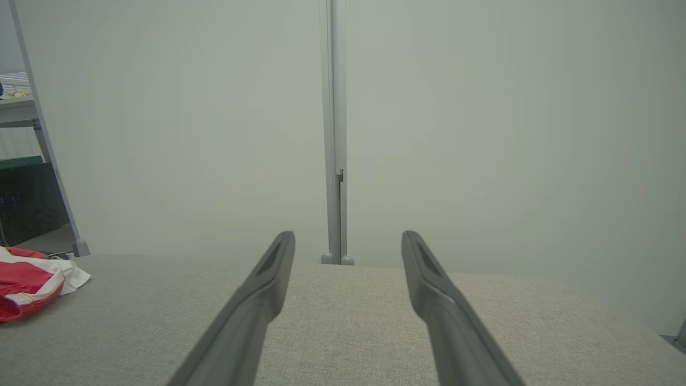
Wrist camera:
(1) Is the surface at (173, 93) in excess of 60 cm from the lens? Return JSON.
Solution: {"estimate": true}
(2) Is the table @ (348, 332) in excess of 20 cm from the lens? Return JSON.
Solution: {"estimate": true}
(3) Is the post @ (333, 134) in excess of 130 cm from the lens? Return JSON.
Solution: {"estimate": false}
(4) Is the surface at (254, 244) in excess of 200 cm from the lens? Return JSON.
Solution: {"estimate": false}
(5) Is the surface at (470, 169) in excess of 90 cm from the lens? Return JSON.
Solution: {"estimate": false}
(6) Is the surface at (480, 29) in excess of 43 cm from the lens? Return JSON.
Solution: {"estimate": true}
